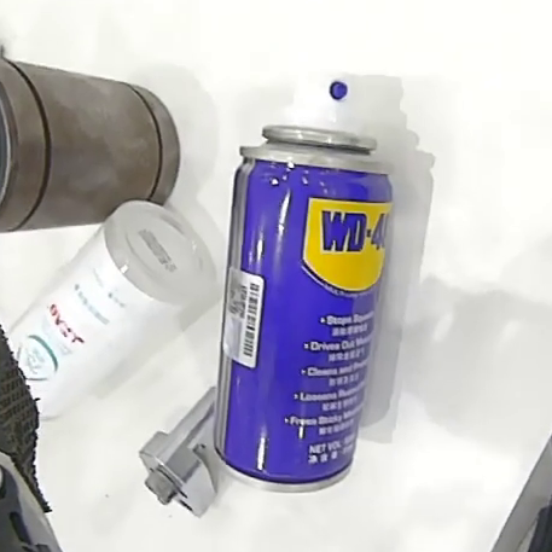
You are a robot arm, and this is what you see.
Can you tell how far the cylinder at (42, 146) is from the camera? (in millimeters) It's about 158 mm away.
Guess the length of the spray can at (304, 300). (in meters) 0.101 m.
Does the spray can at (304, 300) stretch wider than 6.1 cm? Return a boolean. false
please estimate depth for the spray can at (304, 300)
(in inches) Its depth is about 6.0 in.
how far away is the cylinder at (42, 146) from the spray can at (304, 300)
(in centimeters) About 8.2 cm apart.
